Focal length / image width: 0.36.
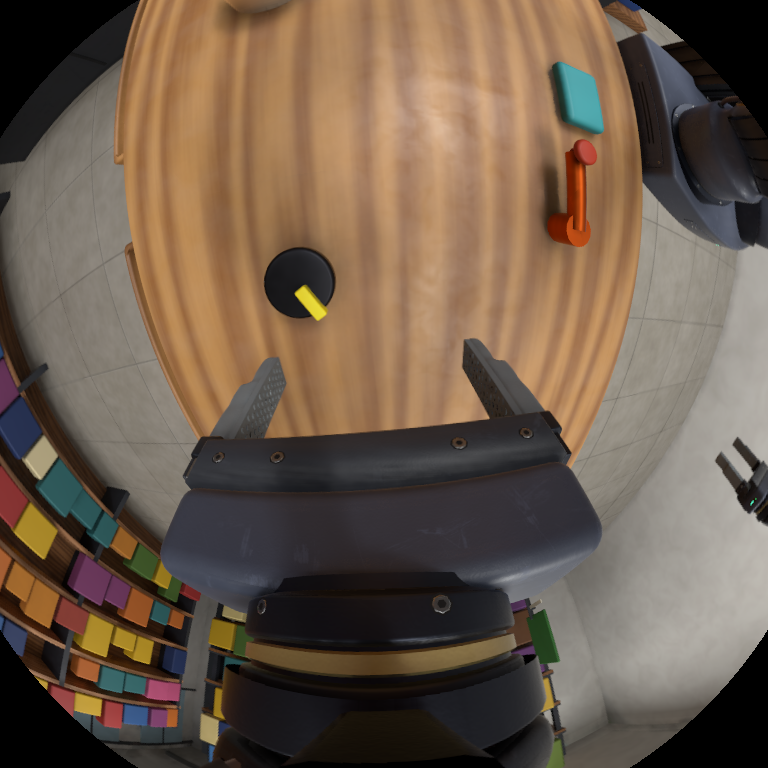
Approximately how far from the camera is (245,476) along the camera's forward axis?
66 millimetres

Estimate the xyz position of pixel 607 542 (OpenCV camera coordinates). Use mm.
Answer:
(3682, 2611, 2919)

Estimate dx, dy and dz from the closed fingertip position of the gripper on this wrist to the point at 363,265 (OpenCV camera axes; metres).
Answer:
(-0.013, -0.104, 0.092)

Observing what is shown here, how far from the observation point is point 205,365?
30.0 cm

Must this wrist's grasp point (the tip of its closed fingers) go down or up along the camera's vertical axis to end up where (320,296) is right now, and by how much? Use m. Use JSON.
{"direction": "up", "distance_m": 0.065}

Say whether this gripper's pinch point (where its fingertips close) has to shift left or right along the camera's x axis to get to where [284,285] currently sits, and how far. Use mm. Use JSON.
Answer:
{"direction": "left", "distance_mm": 83}

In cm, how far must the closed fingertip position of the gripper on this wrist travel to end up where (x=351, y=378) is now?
16.4

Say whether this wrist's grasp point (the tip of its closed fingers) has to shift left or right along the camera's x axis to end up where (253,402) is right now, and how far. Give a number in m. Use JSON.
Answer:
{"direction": "left", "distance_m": 0.054}

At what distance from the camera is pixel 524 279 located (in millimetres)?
267

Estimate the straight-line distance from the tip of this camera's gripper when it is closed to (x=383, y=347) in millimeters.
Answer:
145

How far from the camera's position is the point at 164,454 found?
1.480m

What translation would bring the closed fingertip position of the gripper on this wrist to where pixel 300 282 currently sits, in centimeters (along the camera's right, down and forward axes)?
(-6.7, -7.7, 6.4)

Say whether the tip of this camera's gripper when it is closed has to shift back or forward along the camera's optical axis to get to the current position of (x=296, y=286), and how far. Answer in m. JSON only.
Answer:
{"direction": "forward", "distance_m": 0.065}

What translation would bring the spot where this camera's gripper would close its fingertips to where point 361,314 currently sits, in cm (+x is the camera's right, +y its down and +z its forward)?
(-1.6, -6.0, 12.0)

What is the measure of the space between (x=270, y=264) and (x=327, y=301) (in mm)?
64

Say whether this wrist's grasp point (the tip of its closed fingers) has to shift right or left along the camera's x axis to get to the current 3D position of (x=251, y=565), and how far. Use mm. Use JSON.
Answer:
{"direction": "left", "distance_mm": 20}

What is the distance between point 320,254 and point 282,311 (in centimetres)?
6.4

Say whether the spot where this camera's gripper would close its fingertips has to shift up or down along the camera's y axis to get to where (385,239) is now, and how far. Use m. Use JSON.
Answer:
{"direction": "up", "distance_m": 0.127}

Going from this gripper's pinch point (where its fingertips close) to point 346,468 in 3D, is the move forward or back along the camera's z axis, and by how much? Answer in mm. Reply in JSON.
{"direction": "back", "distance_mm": 96}
